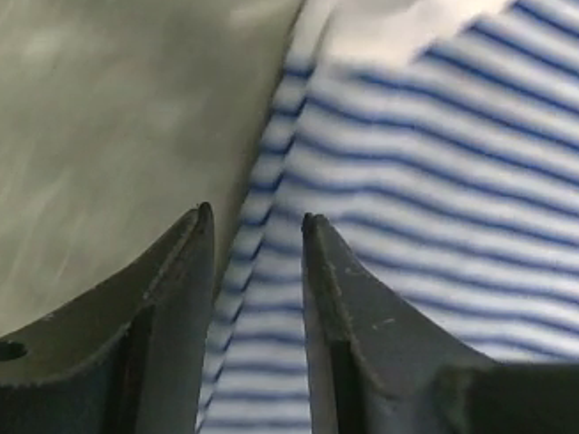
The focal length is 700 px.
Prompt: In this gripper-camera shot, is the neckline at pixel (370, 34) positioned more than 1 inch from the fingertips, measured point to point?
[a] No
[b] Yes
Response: [b]

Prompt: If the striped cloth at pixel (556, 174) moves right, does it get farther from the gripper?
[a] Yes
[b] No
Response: [a]

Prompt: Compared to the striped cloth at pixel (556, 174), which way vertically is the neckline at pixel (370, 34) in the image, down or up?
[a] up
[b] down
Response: [a]

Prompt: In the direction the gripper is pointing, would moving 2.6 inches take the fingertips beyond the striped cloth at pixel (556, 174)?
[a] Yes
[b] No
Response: [a]

